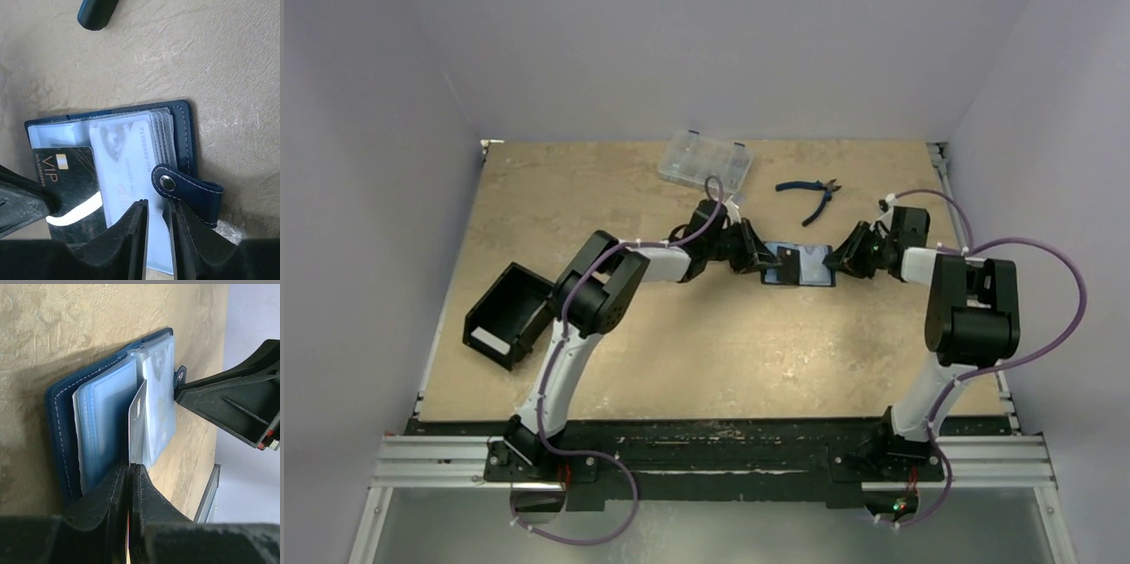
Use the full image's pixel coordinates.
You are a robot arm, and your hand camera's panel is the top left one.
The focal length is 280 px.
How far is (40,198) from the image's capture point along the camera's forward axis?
0.21 metres

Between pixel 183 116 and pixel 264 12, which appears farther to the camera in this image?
pixel 183 116

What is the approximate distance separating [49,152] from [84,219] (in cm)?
5.6

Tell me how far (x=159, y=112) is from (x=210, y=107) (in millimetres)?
27

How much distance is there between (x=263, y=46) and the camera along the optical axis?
0.372 ft

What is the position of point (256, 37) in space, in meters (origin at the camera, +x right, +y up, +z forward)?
(0.049, 0.043, 0.115)

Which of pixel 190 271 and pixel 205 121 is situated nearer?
pixel 190 271

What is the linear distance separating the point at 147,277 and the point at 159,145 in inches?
3.91

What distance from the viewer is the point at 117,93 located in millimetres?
179

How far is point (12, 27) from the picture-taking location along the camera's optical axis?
256 millimetres

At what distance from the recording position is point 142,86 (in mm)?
163

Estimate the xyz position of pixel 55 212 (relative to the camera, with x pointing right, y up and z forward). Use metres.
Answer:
(-0.063, -0.054, 0.216)

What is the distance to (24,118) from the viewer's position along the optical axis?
270 millimetres

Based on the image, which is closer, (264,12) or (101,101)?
(264,12)

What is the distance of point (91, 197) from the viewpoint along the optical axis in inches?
7.67

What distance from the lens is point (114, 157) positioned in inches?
6.73

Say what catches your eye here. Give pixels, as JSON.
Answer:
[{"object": "clear sleeve", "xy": [155, 245]}]

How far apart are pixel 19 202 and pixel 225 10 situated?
0.614 feet
